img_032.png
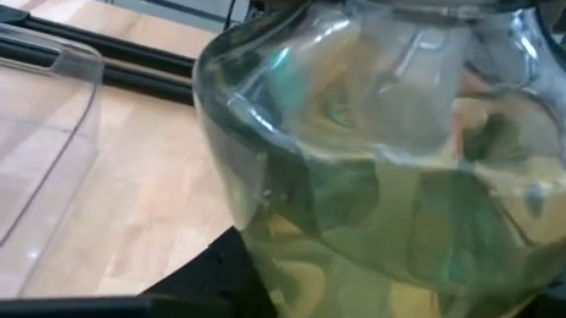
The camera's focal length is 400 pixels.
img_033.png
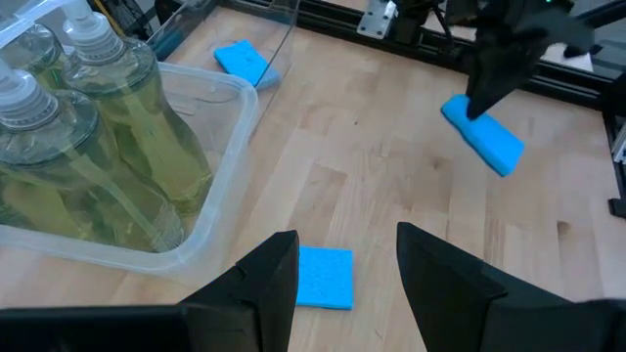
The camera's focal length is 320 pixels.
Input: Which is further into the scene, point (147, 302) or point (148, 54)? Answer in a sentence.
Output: I'd go with point (147, 302).
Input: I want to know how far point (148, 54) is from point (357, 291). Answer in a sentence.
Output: They're about 30cm apart.
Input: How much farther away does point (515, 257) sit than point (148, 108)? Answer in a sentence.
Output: Depth difference is 13cm.
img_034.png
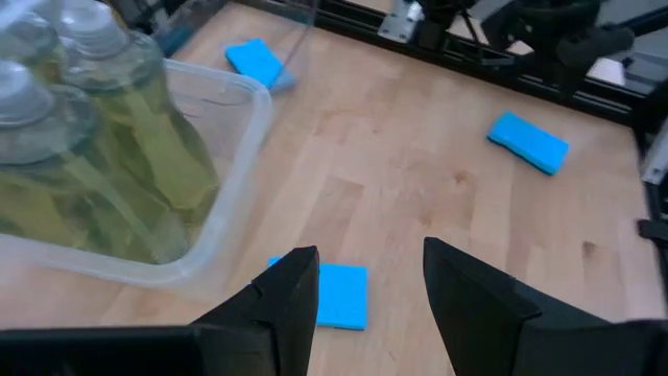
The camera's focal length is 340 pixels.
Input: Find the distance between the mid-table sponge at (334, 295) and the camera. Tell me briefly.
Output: 34cm or so.
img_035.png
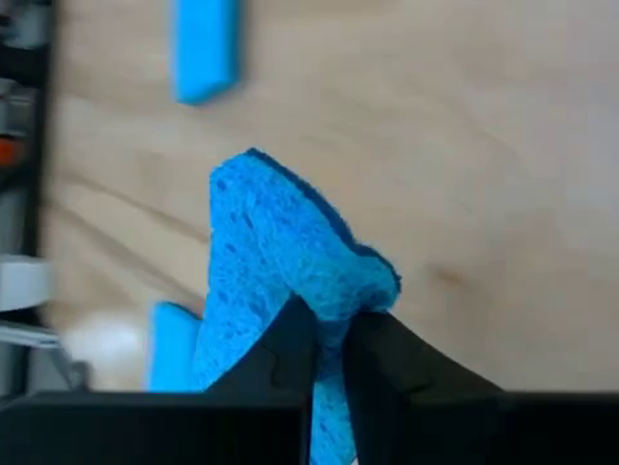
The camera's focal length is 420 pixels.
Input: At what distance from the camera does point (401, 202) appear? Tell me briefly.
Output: About 19cm.
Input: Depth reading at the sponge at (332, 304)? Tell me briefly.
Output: 9cm or so.
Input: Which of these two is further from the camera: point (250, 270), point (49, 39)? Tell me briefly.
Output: Farther: point (49, 39)
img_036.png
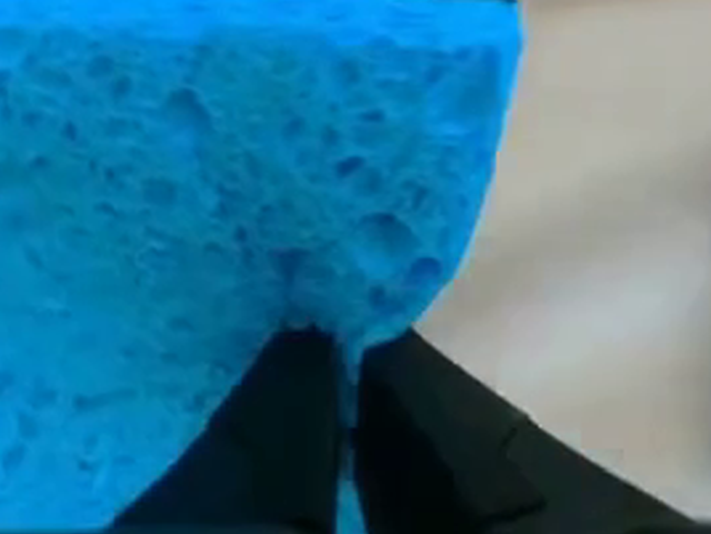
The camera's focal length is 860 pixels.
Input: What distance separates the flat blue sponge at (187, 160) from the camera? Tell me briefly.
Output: About 8cm.
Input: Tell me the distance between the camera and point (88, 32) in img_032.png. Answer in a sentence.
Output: Its depth is about 54cm.
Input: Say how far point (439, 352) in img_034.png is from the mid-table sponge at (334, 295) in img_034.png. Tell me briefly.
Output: Best guess: 12cm.
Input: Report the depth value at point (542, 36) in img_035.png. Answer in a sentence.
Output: The camera is 15cm from point (542, 36) in img_035.png.
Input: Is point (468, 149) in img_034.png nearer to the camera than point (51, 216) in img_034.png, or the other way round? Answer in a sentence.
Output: The closer one is point (51, 216) in img_034.png.
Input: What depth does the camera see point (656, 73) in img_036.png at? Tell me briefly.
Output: Maybe 18cm.
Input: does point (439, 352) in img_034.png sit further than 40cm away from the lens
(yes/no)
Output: no
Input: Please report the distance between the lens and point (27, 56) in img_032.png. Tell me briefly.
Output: 48cm or so.
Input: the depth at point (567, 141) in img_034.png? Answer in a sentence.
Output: That's 51cm.
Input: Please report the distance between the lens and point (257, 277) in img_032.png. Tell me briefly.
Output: About 7cm.
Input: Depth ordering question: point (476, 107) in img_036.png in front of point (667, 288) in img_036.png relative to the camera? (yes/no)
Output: yes
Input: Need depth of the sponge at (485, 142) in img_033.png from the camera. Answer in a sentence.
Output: Its depth is about 35cm.
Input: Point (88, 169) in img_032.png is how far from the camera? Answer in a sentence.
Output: I'd estimate 41cm.
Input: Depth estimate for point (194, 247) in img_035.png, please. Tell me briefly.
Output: Looks like 31cm.
